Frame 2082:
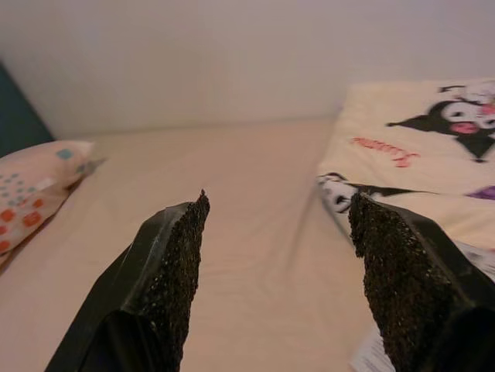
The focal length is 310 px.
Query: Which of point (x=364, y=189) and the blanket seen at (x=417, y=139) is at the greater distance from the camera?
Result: blanket seen at (x=417, y=139)
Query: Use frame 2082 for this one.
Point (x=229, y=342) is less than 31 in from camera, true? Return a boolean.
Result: true
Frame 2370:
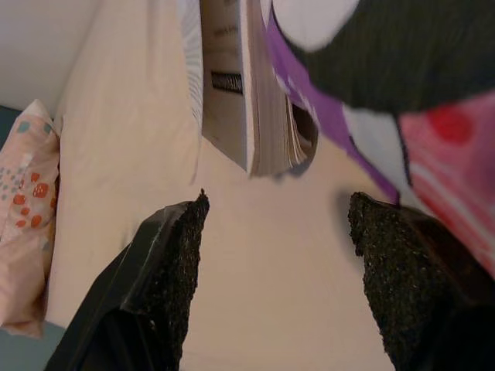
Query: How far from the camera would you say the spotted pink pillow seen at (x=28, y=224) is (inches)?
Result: 33
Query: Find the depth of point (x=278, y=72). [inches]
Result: 4
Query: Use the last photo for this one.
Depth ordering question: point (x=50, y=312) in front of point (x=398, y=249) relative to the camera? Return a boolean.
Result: false
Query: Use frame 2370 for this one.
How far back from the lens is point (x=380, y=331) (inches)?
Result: 3
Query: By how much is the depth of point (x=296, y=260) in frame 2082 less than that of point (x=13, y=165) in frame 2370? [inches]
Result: 14
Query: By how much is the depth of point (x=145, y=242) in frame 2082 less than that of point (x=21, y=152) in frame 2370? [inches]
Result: 32
